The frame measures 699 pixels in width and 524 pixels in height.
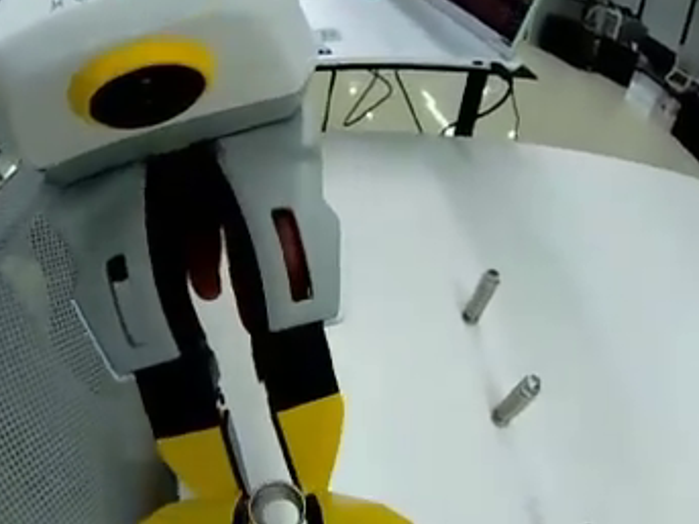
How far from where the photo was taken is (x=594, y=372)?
349 mm

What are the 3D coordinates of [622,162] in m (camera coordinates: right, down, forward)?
(0.518, -0.196, 0.677)

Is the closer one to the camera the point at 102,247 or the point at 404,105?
the point at 102,247

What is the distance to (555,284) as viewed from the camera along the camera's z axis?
0.418m

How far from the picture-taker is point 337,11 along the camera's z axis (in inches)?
21.09

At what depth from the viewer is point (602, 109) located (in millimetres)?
3182

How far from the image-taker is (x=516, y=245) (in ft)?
1.478

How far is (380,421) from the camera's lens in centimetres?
29.3

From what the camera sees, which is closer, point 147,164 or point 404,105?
point 147,164

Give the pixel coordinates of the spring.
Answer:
[280, 510]

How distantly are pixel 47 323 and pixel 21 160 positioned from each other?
194mm

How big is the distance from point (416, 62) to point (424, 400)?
34.6 centimetres

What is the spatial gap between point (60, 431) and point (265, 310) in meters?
0.201

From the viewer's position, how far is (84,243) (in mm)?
106

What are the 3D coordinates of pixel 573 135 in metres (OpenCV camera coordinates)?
(1.566, -0.884, 2.602)

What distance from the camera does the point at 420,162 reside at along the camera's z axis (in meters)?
0.537

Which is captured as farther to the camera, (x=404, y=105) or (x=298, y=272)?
(x=404, y=105)
